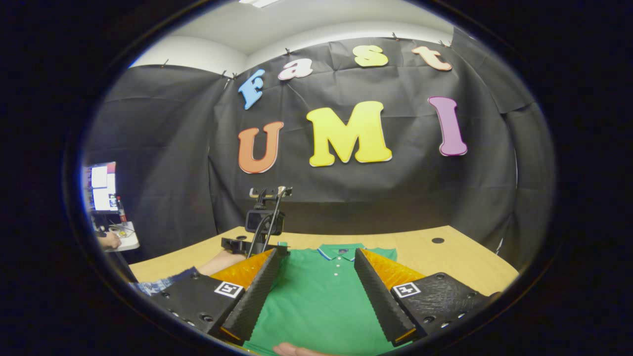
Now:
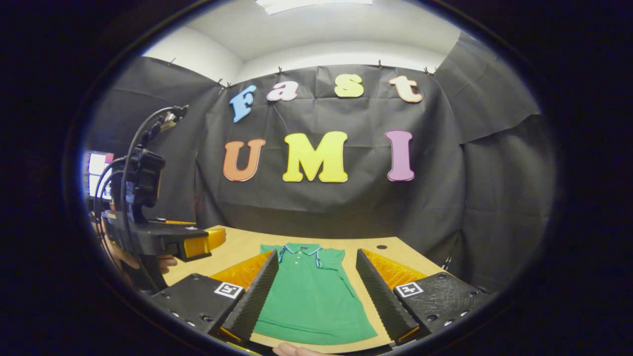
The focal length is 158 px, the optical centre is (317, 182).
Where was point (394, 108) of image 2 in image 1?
[427, 75]
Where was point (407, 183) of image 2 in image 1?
[460, 158]
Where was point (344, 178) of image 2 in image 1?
[387, 155]
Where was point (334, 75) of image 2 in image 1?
[350, 48]
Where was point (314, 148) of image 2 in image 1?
[345, 122]
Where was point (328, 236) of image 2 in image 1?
[373, 231]
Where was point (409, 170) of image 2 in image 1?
[461, 142]
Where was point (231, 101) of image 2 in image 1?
[240, 89]
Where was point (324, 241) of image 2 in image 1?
[368, 238]
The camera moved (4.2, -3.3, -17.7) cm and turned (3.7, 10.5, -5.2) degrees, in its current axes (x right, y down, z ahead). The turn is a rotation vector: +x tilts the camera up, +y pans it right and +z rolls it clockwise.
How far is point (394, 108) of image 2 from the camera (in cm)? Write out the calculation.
Match in image 1: (427, 75)
Lens distortion: too large to triangulate
Depth ≈ 78.9 cm
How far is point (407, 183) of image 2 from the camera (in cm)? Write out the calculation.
Match in image 1: (460, 158)
Lens distortion: too large to triangulate
Depth ≈ 74.4 cm
